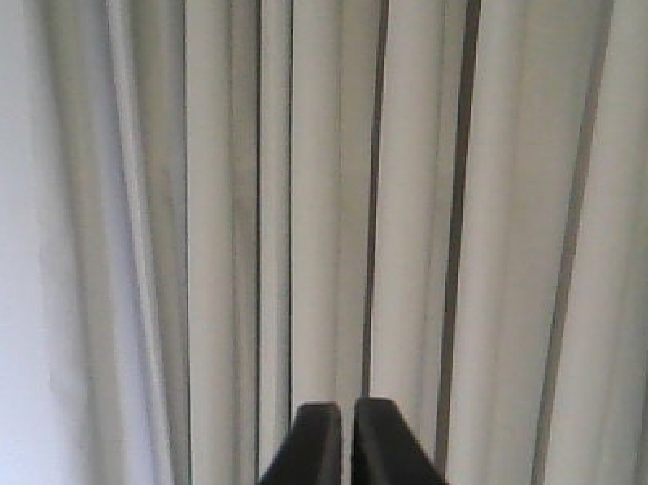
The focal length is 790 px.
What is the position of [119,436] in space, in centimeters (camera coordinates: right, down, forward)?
(-26.9, 25.6, 105.7)

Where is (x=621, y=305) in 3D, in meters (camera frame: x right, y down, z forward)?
(0.391, 0.084, 1.039)

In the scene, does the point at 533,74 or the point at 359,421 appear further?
the point at 533,74

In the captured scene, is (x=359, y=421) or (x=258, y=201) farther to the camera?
(x=258, y=201)

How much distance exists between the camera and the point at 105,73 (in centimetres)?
96.5

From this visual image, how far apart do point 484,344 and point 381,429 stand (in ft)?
3.126

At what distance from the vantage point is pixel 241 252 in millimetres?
1048

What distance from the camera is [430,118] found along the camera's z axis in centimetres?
96.0

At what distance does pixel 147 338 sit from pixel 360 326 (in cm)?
28.1

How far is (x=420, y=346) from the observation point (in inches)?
41.61

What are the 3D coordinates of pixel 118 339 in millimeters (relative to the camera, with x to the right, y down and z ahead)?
(-266, 126, 1039)

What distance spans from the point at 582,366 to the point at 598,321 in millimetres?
64

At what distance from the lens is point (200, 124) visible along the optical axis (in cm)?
96.6

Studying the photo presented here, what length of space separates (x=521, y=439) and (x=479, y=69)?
524 millimetres

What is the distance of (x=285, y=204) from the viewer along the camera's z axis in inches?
38.92

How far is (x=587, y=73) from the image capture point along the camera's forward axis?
98.3cm

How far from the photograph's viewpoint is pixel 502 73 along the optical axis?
0.936m

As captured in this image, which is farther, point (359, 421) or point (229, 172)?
point (229, 172)

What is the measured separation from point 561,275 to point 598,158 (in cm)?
16.3

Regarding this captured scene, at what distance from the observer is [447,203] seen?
40.42 inches

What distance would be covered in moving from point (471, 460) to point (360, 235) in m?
0.343
